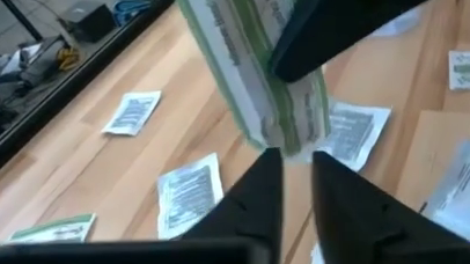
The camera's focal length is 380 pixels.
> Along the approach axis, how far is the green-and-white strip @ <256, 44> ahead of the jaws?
3.1cm
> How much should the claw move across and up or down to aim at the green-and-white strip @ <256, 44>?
left: 1.3cm, then up: 2.9cm
